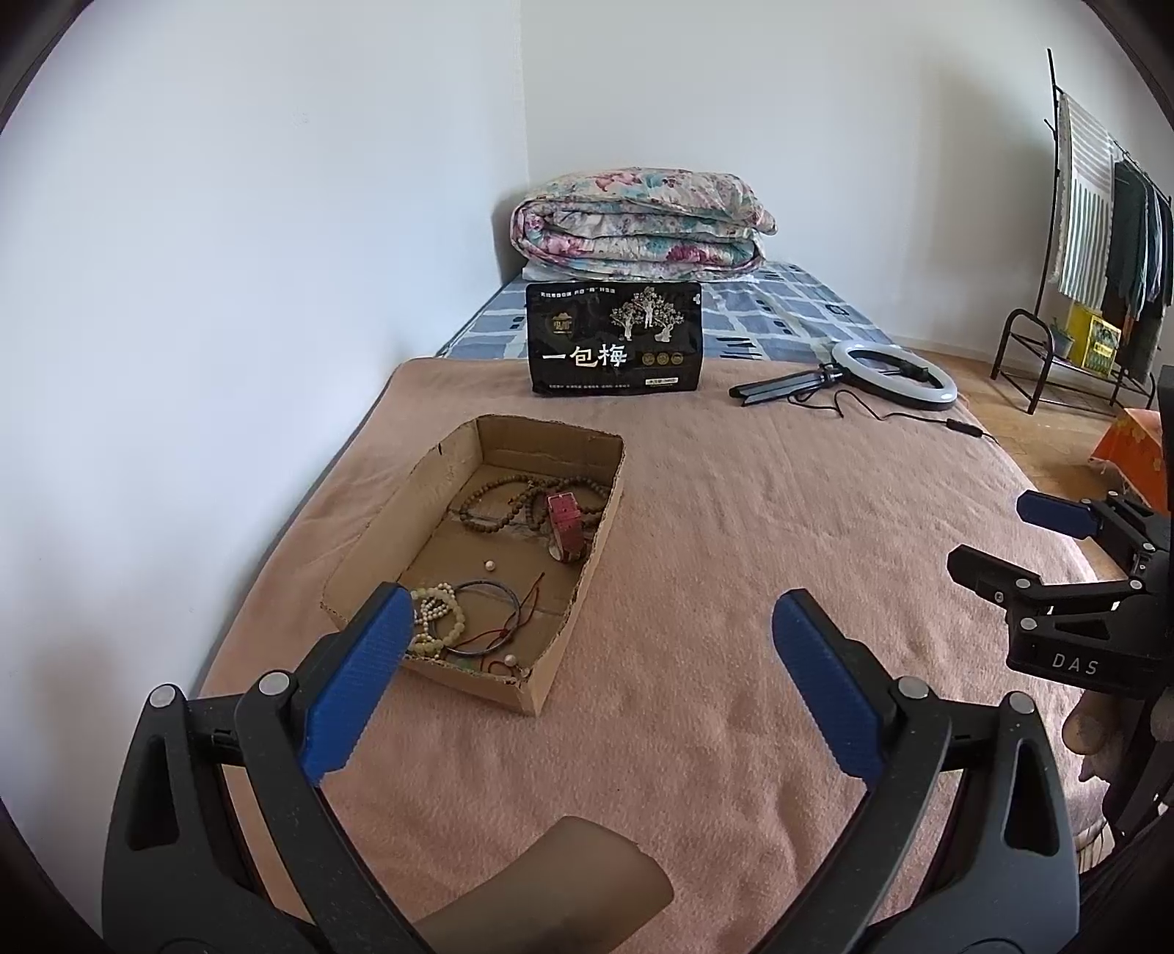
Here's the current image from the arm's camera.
the black snack bag physical width	151 millimeters
the black snack bag span	234 millimeters
estimated depth of the black snack bag	582 millimeters
3D dist the black snack bag @ (596,336) to the cardboard box @ (417,544)	352 millimeters
